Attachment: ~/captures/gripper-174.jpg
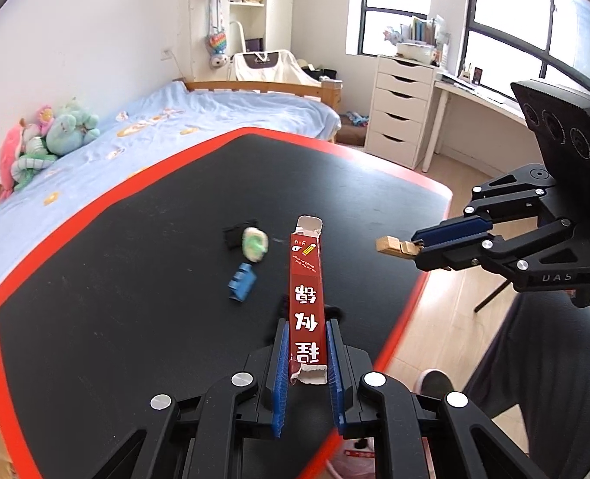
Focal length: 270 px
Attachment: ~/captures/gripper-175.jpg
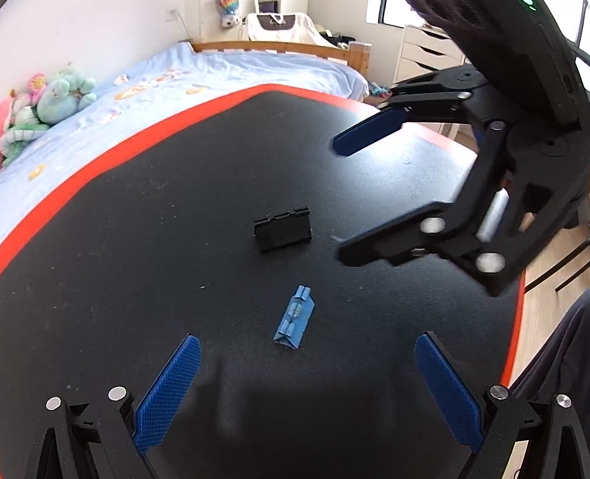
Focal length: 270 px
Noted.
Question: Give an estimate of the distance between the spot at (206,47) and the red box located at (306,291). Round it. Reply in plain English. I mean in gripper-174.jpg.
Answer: The direct distance between the spot at (206,47) and the red box located at (306,291) works out to 70 inches.

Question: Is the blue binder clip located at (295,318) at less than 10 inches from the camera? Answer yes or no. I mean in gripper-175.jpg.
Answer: yes

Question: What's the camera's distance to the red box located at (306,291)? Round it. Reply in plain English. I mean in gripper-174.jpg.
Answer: The distance between the camera and the red box located at (306,291) comes out to 5 inches.

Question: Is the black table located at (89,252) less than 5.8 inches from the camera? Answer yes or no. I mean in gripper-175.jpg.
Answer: no

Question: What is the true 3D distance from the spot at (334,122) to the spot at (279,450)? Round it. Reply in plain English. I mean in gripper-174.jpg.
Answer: The distance of the spot at (334,122) from the spot at (279,450) is about 39 inches.

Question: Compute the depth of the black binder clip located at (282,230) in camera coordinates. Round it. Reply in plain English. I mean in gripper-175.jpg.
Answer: The black binder clip located at (282,230) has a depth from the camera of 7 inches.

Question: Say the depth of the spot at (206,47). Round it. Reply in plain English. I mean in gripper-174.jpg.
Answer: The spot at (206,47) is at a depth of 50 inches.

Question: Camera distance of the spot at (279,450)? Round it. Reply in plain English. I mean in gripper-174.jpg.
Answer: From the look of it, the spot at (279,450) is 6 inches from the camera.

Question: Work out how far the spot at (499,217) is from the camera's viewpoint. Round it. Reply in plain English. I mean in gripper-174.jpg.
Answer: The distance between the camera and the spot at (499,217) comes out to 6 inches.

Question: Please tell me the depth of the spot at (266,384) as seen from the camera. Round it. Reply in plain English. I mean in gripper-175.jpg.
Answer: The spot at (266,384) has a depth from the camera of 5 inches.

